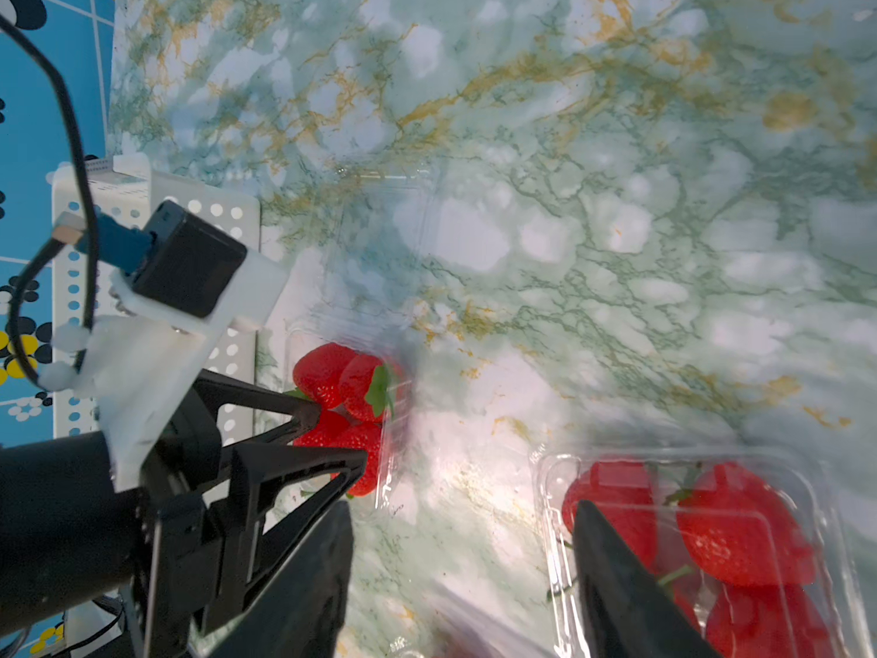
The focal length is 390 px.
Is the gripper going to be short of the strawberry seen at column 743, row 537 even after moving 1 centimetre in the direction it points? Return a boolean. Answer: true
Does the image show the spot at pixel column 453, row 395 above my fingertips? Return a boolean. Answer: True.
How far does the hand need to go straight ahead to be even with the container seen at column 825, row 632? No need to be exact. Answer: 1 centimetre from the fingertips.
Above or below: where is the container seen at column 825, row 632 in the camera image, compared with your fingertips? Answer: The container seen at column 825, row 632 appears below the fingertips in the camera image.
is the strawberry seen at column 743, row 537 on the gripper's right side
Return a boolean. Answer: true
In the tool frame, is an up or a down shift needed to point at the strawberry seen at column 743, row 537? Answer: Move the gripper down.
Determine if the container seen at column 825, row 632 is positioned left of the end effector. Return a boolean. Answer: false
